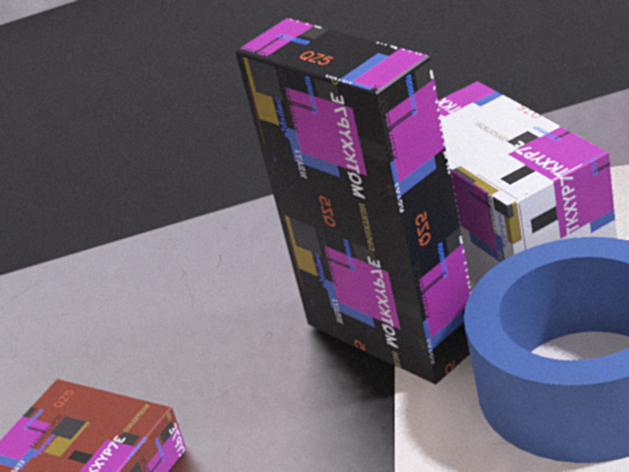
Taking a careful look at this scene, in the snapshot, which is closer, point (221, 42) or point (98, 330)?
point (98, 330)

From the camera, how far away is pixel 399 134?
0.610m

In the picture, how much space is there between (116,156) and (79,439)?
1944 millimetres

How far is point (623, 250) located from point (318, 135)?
160 mm

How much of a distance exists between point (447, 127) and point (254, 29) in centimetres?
219.9

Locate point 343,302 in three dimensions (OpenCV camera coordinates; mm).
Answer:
(15, 34, 707)

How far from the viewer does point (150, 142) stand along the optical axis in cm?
259.6

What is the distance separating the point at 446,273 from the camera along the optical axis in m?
0.665

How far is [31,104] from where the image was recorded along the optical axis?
2.828m

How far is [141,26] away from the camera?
119.46 inches

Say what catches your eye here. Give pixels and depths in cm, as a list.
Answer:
- box (363, 192): 63.9 cm

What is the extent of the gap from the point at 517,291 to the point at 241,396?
0.509ft

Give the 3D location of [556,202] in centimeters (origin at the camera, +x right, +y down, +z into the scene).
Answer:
(12.2, -1.7, 68.9)

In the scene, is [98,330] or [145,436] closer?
[145,436]

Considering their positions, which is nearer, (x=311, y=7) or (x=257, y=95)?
(x=257, y=95)

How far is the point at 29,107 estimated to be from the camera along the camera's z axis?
110.98 inches

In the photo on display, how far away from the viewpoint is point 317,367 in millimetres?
720

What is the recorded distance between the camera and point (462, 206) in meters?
0.716
